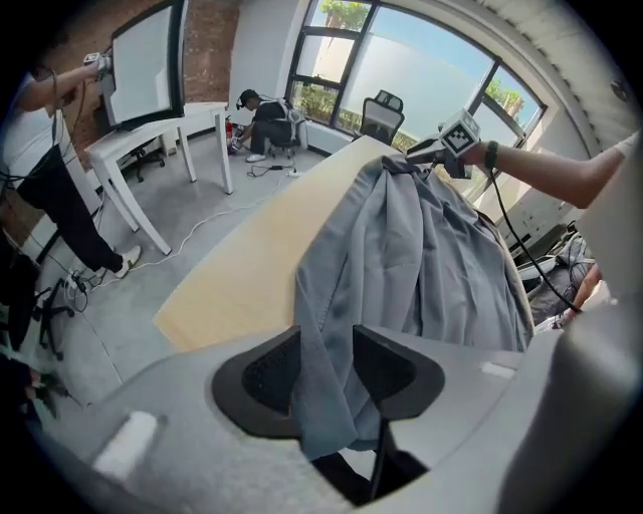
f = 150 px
1. How far is pixel (262, 198) to pixel (279, 126)?
A: 104 cm B: 65 cm
A
2. Compare pixel (432, 155) with pixel (279, 126): which one is closer to the camera?
A: pixel (279, 126) B: pixel (432, 155)
B
3. Where along the depth axis is pixel (311, 202), counting from the camera?
A: 93 cm B: 13 cm C: 48 cm D: 24 cm
D
4. What's the range from the camera to pixel (262, 198)?
A: 129 cm B: 37 cm C: 70 cm D: 20 cm
A
5. Is pixel (302, 167) or is pixel (301, 180) the farther one from the camera?
A: pixel (302, 167) B: pixel (301, 180)
A
6. how far away is pixel (432, 155) from pixel (301, 180)
A: 33 cm B: 61 cm C: 112 cm
A
7. Tell me the distance from the viewpoint to pixel (329, 161).
A: 35 cm B: 21 cm
A
8. If I drew a straight line from pixel (311, 202) to pixel (329, 161), how long would it be?
A: 35 cm B: 19 cm C: 10 cm D: 5 cm
B
